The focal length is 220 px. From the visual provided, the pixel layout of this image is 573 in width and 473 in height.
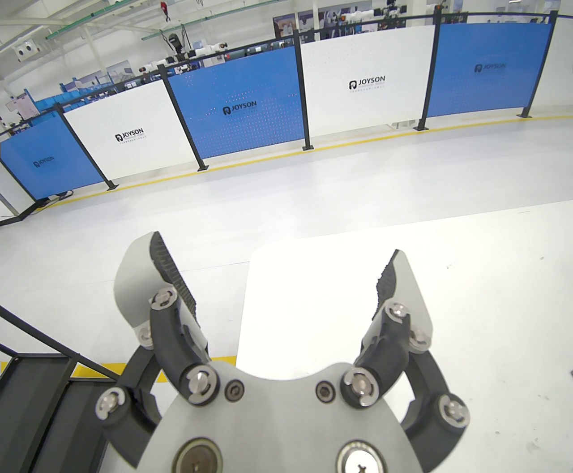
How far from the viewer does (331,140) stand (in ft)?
9.223

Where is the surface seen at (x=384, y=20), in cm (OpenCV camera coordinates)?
(105.8, -222.1, 196.2)

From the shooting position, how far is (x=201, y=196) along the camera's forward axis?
2.331 metres

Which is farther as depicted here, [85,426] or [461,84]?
[461,84]

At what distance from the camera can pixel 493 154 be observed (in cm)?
192.1

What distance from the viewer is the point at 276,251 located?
48.3 cm

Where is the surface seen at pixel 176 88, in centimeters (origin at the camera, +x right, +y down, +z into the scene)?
(-117.3, -175.4, 235.0)

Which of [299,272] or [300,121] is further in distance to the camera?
[300,121]

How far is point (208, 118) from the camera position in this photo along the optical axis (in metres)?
2.594

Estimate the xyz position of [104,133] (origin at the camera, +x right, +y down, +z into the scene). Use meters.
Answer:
(-2.234, -1.385, 2.594)

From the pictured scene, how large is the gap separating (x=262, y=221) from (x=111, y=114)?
242.8cm

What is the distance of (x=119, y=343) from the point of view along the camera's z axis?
1.233 meters

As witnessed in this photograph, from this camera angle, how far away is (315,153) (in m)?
2.597

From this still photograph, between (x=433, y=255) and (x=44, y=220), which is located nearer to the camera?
(x=433, y=255)

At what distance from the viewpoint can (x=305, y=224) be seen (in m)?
1.727

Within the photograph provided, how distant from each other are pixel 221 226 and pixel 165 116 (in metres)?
1.782

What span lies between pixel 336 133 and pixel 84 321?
3222 mm

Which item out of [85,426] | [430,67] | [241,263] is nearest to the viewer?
[85,426]

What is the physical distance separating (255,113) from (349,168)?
4.380ft

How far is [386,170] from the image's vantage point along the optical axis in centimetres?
204.5

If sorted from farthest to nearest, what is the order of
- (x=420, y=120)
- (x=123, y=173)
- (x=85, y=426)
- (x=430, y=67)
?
(x=123, y=173)
(x=420, y=120)
(x=430, y=67)
(x=85, y=426)

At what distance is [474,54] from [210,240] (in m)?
3.431

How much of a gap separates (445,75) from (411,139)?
79.9cm
